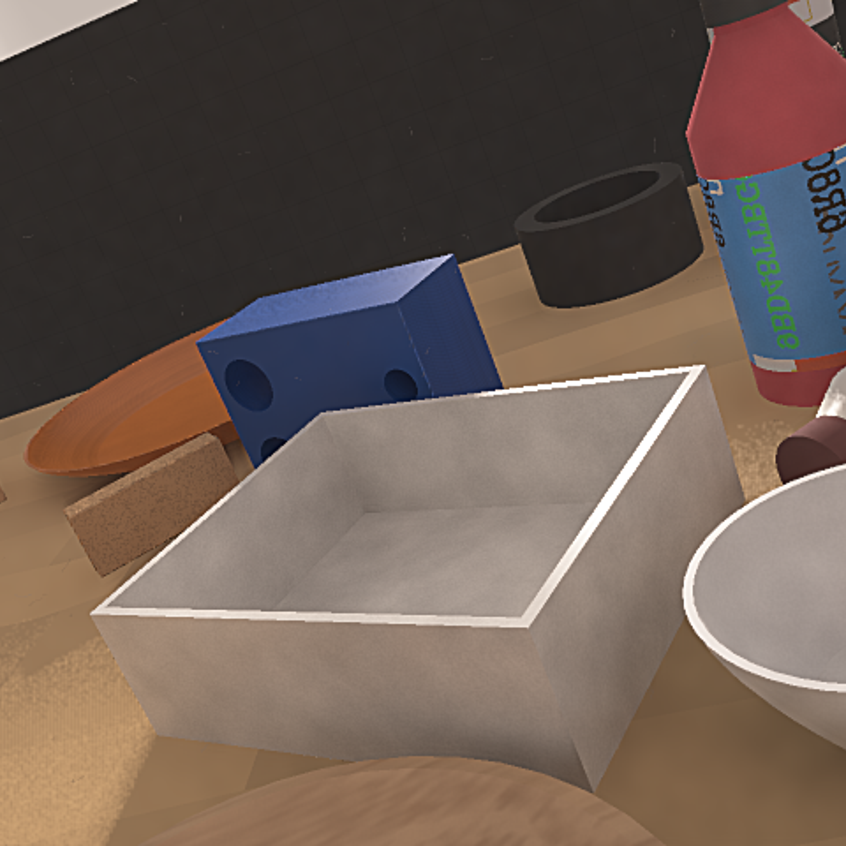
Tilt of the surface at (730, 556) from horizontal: 69 deg
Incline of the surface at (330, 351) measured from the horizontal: 90 deg
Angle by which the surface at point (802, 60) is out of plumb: 31 deg
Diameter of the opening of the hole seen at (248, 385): 1.1 inches
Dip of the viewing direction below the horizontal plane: 20 deg
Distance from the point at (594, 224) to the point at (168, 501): 10.7 inches
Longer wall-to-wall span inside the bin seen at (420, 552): 6.3 inches
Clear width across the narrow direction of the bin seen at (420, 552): 5.1 inches
